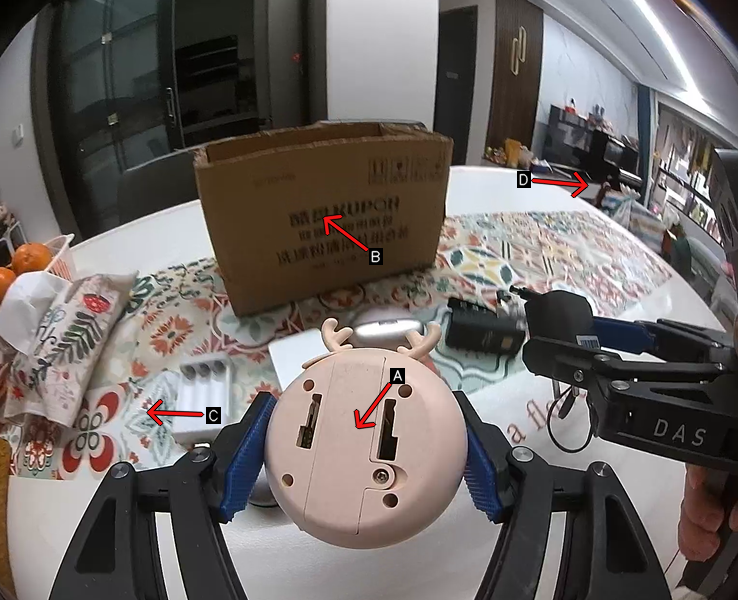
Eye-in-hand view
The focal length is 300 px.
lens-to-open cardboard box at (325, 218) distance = 23.5 cm
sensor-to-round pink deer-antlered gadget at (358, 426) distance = 8.3 cm
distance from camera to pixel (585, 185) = 258.3 cm
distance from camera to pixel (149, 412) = 18.3 cm
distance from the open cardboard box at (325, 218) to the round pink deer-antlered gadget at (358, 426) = 18.7 cm
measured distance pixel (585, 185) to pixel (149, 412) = 389.2 cm
